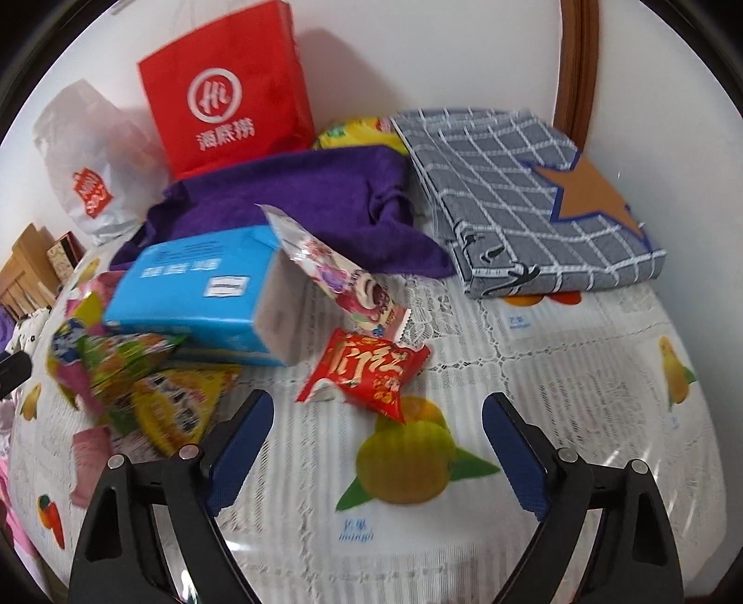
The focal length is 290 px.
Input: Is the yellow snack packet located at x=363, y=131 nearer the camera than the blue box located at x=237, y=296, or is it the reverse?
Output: The blue box.
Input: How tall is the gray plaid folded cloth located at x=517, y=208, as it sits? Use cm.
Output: 7.6 centimetres.
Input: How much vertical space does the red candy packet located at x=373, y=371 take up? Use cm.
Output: 2.4 centimetres.
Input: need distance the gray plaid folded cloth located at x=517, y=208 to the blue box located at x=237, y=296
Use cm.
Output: 24.6 centimetres.
